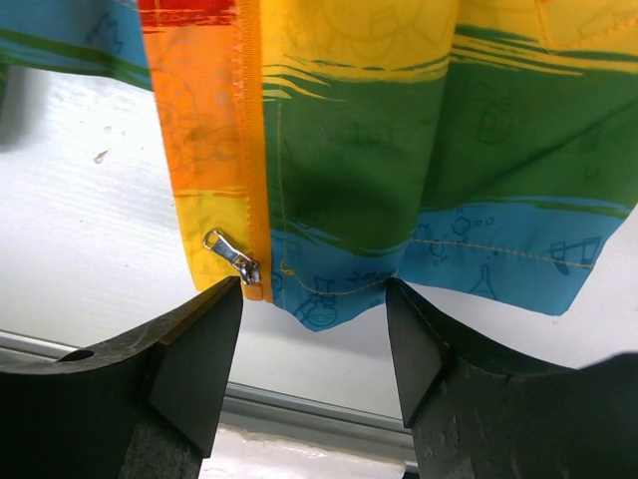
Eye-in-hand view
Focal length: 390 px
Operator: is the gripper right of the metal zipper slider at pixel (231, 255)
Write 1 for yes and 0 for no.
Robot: 1
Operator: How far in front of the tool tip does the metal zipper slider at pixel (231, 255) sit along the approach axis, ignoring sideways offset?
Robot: Still 0.014m.
